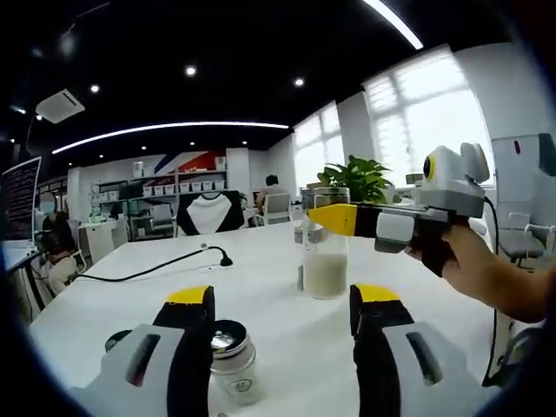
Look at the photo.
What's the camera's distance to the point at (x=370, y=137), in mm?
The depth is 2356 mm.
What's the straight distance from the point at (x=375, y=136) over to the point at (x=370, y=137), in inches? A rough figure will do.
3 in or so.
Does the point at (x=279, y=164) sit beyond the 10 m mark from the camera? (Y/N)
N
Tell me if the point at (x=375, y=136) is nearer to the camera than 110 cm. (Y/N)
N
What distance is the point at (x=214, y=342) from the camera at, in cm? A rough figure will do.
The camera is 9 cm from the point at (x=214, y=342).
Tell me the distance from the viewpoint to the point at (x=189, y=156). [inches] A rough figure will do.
Around 183 in.
